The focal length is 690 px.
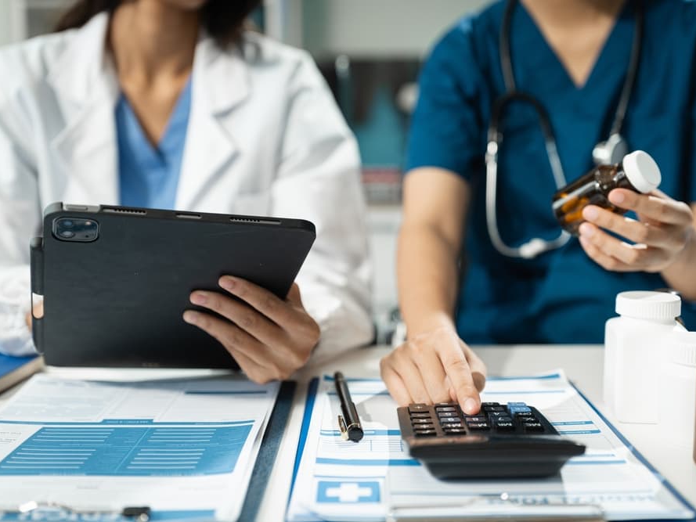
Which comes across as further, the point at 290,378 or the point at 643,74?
the point at 643,74

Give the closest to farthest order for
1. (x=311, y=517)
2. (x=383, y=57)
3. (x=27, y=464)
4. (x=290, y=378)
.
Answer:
(x=311, y=517) → (x=27, y=464) → (x=290, y=378) → (x=383, y=57)

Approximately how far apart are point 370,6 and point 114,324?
2.43 m

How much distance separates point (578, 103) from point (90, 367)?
2.57 ft

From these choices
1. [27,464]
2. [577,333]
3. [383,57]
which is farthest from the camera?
[383,57]

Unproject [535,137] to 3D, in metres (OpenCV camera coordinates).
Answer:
(0.29, -0.19, 1.07)

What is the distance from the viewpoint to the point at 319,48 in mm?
2888

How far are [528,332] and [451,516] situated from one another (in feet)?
2.11

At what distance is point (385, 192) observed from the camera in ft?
8.22

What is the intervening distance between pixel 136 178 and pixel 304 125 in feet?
0.92

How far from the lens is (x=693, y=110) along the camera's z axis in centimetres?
102

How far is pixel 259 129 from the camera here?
3.64ft

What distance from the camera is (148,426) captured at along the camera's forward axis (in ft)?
2.09

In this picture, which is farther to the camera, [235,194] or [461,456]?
[235,194]

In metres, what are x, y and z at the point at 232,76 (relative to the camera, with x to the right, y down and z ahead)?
(-0.19, -0.30, 1.14)

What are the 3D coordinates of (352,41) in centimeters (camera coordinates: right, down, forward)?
(2, -91, 288)

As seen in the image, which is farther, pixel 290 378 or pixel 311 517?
pixel 290 378

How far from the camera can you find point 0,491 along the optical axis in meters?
0.50

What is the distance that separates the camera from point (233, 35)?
3.87 feet

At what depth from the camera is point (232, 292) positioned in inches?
26.0

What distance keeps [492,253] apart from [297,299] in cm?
46

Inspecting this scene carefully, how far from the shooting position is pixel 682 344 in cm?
58

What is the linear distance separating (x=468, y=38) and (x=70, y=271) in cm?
74
